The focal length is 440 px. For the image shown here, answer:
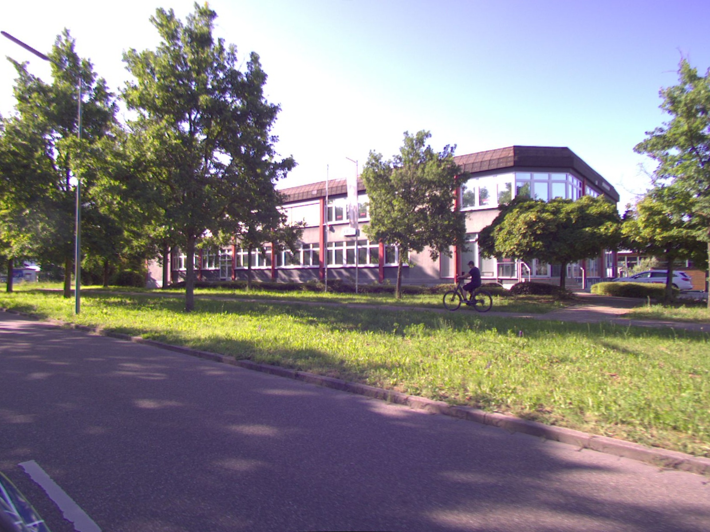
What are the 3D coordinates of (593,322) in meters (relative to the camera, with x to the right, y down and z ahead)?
(6.17, 1.43, 11.51)

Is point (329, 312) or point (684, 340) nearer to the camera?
point (684, 340)

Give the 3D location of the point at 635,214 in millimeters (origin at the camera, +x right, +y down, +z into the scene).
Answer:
(11212, -2009, 17849)

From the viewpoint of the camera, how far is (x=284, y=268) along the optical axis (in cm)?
3881

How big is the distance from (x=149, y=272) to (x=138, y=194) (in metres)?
44.7

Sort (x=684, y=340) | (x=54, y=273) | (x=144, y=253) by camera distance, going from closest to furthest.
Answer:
(x=684, y=340) → (x=144, y=253) → (x=54, y=273)

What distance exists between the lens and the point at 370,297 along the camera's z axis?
78.7 ft

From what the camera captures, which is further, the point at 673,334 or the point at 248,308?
the point at 248,308

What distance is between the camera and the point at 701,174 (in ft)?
43.3

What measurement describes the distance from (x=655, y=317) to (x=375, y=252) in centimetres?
2686

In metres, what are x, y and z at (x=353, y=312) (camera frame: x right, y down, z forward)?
(-0.06, 1.57, 15.52)

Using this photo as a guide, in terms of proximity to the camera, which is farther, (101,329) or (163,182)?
(163,182)

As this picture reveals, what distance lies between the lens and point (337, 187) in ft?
114

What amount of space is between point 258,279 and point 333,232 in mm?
10042

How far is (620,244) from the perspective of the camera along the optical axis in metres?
19.5

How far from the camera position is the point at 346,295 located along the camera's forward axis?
85.6 ft

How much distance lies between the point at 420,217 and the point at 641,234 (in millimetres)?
8979

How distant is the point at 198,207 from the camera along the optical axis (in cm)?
1423

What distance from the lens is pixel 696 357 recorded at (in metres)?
7.64

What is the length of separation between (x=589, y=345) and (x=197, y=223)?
12.0 m

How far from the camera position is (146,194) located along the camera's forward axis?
44.9 ft

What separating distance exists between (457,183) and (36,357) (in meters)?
16.8

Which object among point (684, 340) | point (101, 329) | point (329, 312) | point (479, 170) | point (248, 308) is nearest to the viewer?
point (684, 340)
